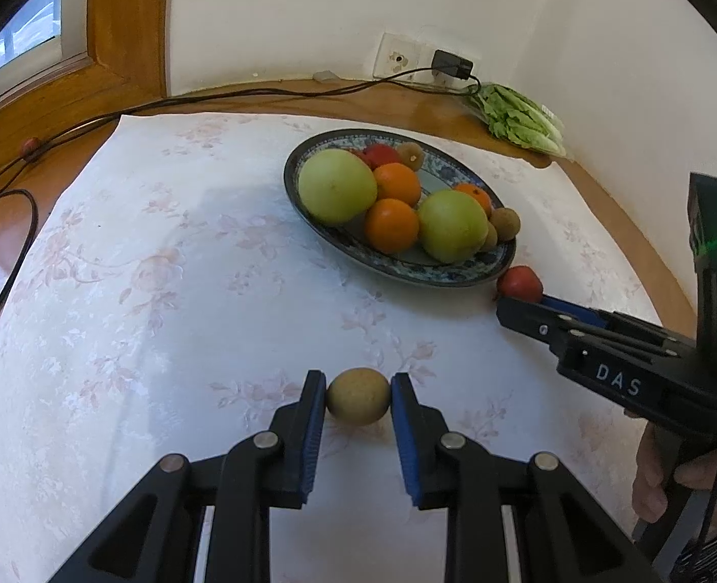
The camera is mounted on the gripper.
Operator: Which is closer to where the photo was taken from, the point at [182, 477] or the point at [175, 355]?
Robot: point at [182, 477]
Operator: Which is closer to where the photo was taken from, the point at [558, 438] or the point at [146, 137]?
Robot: point at [558, 438]
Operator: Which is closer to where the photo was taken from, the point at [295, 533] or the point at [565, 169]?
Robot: point at [295, 533]
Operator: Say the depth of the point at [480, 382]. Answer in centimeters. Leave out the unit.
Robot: 15.6
